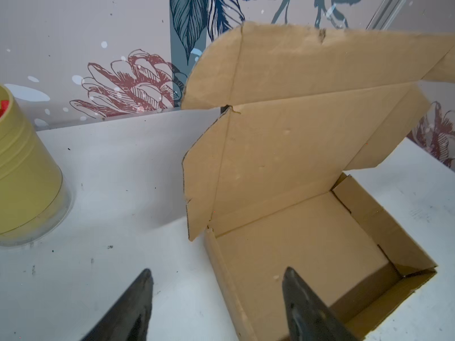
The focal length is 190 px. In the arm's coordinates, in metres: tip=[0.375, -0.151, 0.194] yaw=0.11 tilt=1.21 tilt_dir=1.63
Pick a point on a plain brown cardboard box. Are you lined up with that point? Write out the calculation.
Plain brown cardboard box: at (320, 93)
Where the gripper would land if it went straight down: (192, 323)
Gap right in the picture ~ 0.090 m
Gap up in the picture ~ 0.133 m
Picture right, in the arm's axes = (cos(yaw), sin(yaw)) = (cos(0.11), sin(0.11)) = (0.994, 0.110)
Picture up, in the arm's axes = (-sin(yaw), cos(yaw)) = (-0.110, 0.994)
Move = gap right * picture right + gap up * picture up = 0.090 * (0.994, 0.110) + 0.133 * (-0.110, 0.994) = (0.075, 0.142) m
Target = tip + move = (0.375, -0.151) + (0.075, 0.142) = (0.450, -0.009) m
Distance to move = sqrt(0.075**2 + 0.142**2) = 0.161 m
Lined up (within 0.02 m)? 0.161 >= 0.02, so no
